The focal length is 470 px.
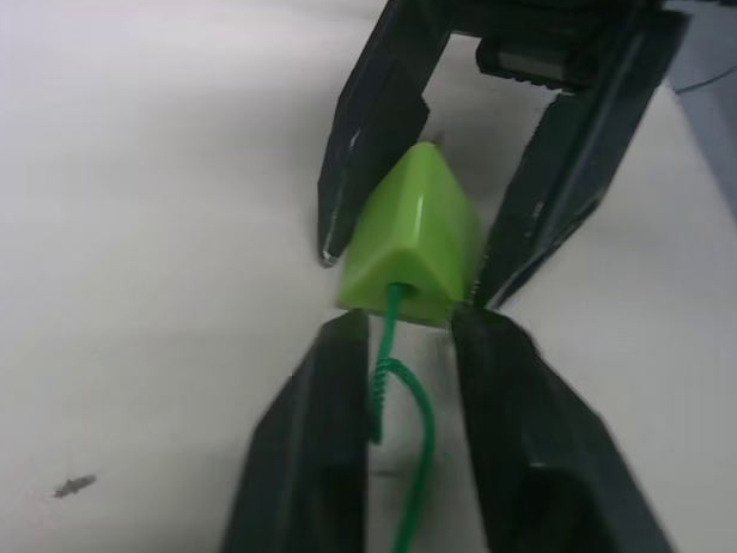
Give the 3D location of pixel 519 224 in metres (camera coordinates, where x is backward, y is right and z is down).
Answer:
(-0.096, 0.031, -0.011)

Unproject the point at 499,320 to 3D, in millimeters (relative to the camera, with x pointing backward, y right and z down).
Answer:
(-87, 24, 8)

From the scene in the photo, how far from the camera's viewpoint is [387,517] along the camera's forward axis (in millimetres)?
83

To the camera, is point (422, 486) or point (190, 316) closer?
point (422, 486)

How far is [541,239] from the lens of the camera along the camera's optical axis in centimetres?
9.3

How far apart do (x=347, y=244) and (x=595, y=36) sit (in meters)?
0.075

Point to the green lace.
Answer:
(415,386)

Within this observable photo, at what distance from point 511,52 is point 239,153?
3.29 inches

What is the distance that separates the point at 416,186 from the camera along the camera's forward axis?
10.0 cm

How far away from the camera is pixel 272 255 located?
124 mm

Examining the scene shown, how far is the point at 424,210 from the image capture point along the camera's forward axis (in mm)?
98

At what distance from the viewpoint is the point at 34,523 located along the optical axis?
0.294 feet

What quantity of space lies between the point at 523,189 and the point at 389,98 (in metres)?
0.042

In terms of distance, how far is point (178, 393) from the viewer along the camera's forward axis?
10.4 centimetres

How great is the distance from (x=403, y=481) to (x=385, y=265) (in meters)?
0.042

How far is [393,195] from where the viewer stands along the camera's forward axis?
0.104 m

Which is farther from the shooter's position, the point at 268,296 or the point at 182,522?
the point at 268,296
